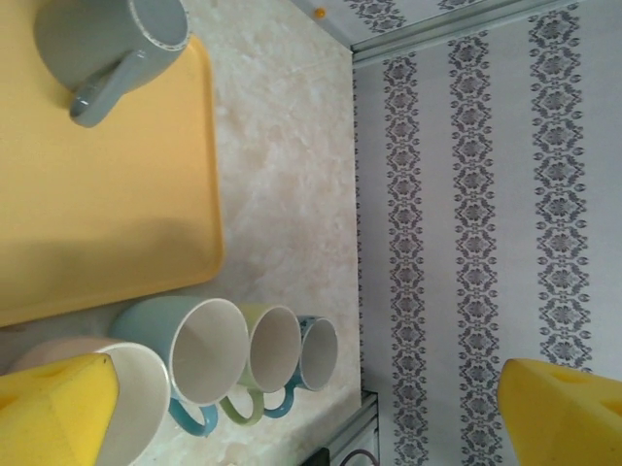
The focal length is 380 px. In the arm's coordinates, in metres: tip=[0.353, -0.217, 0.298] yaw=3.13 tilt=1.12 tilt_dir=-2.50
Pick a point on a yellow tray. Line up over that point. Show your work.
Yellow tray: at (111, 206)
Going straight down, the gripper lands: left of the picture
Gap right in the picture ≈ 0.109 m
Gap up in the picture ≈ 0.089 m
Picture right, in the arm's axes = (cos(yaw), sin(yaw)) = (cos(3.13), sin(3.13)) = (-1.000, 0.012)
Picture up, in the arm's axes = (-sin(yaw), cos(yaw)) = (-0.012, -1.000)
Move = gap right × picture right + gap up × picture up = 0.109 × (-1.000, 0.012) + 0.089 × (-0.012, -1.000) = (-0.110, -0.088) m
New position = tip + move = (0.353, -0.217) + (-0.110, -0.088) = (0.243, -0.305) m
Length of the move = √((-0.110)² + (-0.088)²) = 0.141 m
Lined up to begin with (within 0.02 m)? 0.141 ≥ 0.02, so no
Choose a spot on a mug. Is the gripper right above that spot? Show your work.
Mug: at (104, 48)
Going straight down, the gripper lands: left of the picture
Gap right in the picture ≈ 0.053 m
Gap up in the picture ≈ 0.186 m
Picture right, in the arm's axes = (cos(yaw), sin(yaw)) = (cos(3.13), sin(3.13)) = (-1.000, 0.012)
Picture up, in the arm's axes = (-sin(yaw), cos(yaw)) = (-0.012, -1.000)
Move = gap right × picture right + gap up × picture up = 0.053 × (-1.000, 0.012) + 0.186 × (-0.012, -1.000) = (-0.055, -0.185) m
New position = tip + move = (0.353, -0.217) + (-0.055, -0.185) = (0.298, -0.402) m
Length of the move = √((-0.055)² + (-0.185)²) = 0.193 m
Lined up (within 0.02 m)? 0.193 ≥ 0.02, so no
